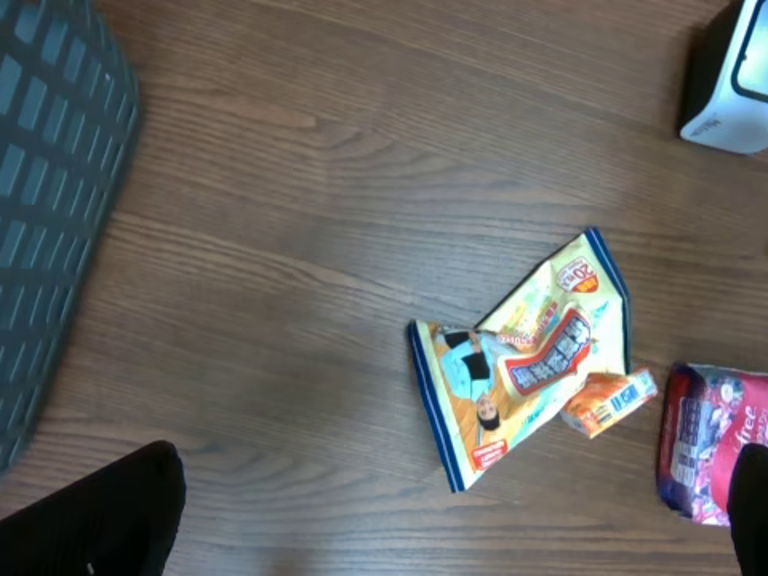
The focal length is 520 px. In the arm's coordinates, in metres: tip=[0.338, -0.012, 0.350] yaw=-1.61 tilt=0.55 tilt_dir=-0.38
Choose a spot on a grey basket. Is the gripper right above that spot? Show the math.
Grey basket: pixel (36, 82)
Going straight down, the gripper lands at: (365, 350)
Gap right in the image ~ -0.182 m
Gap up in the image ~ 0.151 m
Image right, in the arm's axes = (cos(yaw), sin(yaw)) = (cos(-1.61), sin(-1.61)) = (-0.039, -0.999)
Image up, in the arm's axes = (-sin(yaw), cos(yaw)) = (0.999, -0.039)
Move = gap right * image right + gap up * image up = -0.182 * (-0.039, -0.999) + 0.151 * (0.999, -0.039) = (0.158, 0.176) m
Target = tip + move = (0.338, -0.012) + (0.158, 0.176) = (0.496, 0.164) m
Length of the move = sqrt(0.158**2 + 0.176**2) = 0.237 m
Lined up (within 0.02 m)? 0.237 >= 0.02, so no
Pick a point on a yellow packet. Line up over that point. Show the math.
Yellow packet: pixel (501, 370)
Going straight down, the gripper lands at: (365, 350)
Gap right in the image ~ 0.107 m
Gap up in the image ~ -0.013 m
Image right, in the arm's axes = (cos(yaw), sin(yaw)) = (cos(-1.61), sin(-1.61)) = (-0.039, -0.999)
Image up, in the arm's axes = (-sin(yaw), cos(yaw)) = (0.999, -0.039)
Move = gap right * image right + gap up * image up = 0.107 * (-0.039, -0.999) + (-0.013) * (0.999, -0.039) = (-0.017, -0.106) m
Target = tip + move = (0.338, -0.012) + (-0.017, -0.106) = (0.321, -0.118) m
Length of the move = sqrt((-0.017)**2 + (-0.106)**2) = 0.107 m
Lined up to begin with (within 0.02 m)? 0.107 >= 0.02, so no
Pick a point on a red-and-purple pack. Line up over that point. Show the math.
Red-and-purple pack: pixel (732, 408)
Going straight down, the gripper lands at: (365, 350)
Gap right in the image ~ 0.306 m
Gap up in the image ~ -0.047 m
Image right, in the arm's axes = (cos(yaw), sin(yaw)) = (cos(-1.61), sin(-1.61)) = (-0.039, -0.999)
Image up, in the arm's axes = (-sin(yaw), cos(yaw)) = (0.999, -0.039)
Move = gap right * image right + gap up * image up = 0.306 * (-0.039, -0.999) + (-0.047) * (0.999, -0.039) = (-0.059, -0.304) m
Target = tip + move = (0.338, -0.012) + (-0.059, -0.304) = (0.279, -0.316) m
Length of the move = sqrt((-0.059)**2 + (-0.304)**2) = 0.310 m
Lined up to begin with (within 0.02 m)? 0.310 >= 0.02, so no
